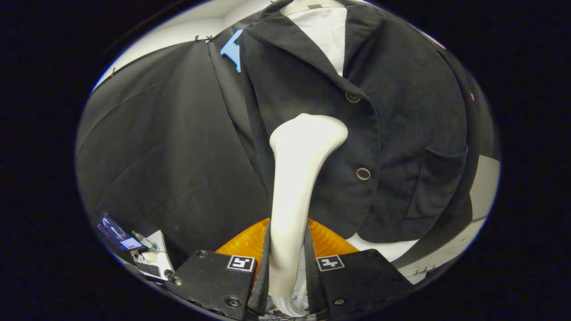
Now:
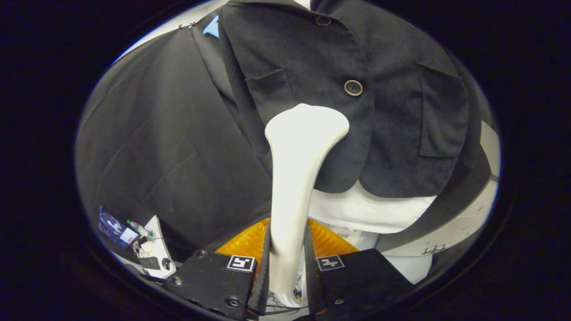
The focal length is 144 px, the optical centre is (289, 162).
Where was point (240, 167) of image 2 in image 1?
[248, 199]
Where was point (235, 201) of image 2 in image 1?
[239, 229]
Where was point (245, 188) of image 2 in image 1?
[250, 218]
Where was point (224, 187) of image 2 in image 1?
[230, 215]
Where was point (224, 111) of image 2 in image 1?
[237, 145]
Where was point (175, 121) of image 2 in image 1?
[190, 150]
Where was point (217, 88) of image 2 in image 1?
[232, 121]
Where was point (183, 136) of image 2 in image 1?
[196, 165]
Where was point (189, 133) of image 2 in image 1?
[203, 163]
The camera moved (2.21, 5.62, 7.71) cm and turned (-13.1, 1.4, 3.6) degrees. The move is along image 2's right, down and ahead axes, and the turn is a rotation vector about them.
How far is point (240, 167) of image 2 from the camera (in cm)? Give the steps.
Same point in image 1: (248, 199)
Lens distortion: too large to triangulate
Depth ≈ 95.5 cm
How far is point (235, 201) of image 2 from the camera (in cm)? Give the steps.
Same point in image 1: (239, 229)
Lens distortion: too large to triangulate
Depth ≈ 100.3 cm
